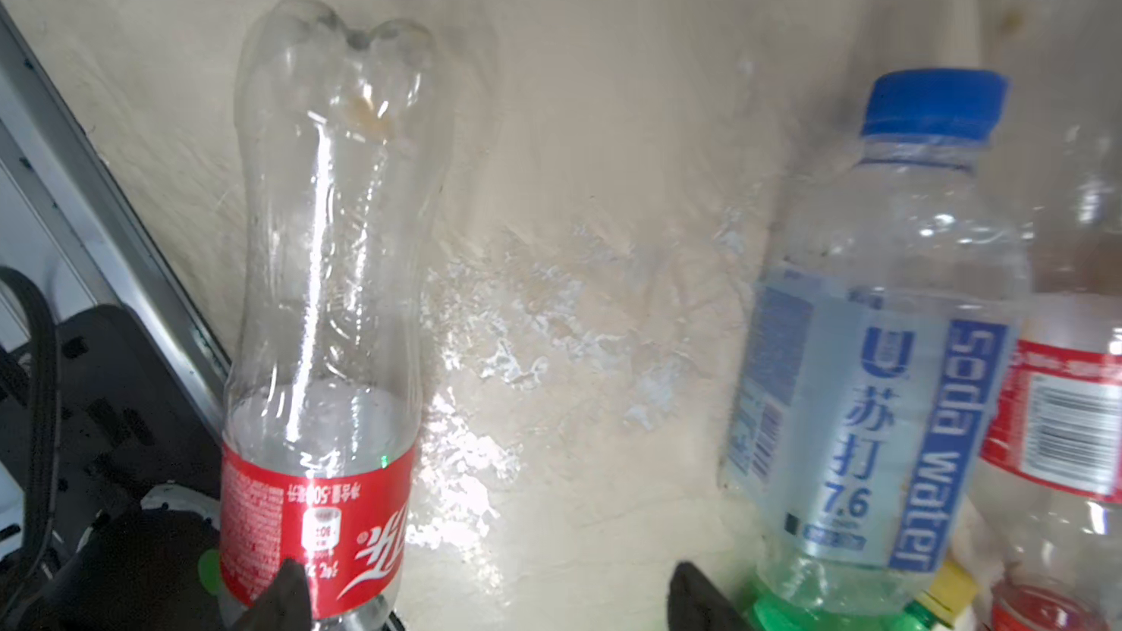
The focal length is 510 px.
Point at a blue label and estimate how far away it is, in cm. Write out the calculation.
Position in the image: (974, 359)
Endpoints: (919, 571), (983, 322)
Apparent span = √((983 − 919)² + (571 − 322)²) = 257 px
Physical span ≈ 7.4 cm
Distance from the camera = focal length × physical span ÷ apparent span = 510 × 7.4 ÷ 257 = 14.7 cm
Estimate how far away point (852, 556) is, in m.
0.158
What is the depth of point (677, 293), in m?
0.197
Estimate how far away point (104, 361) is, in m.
0.190
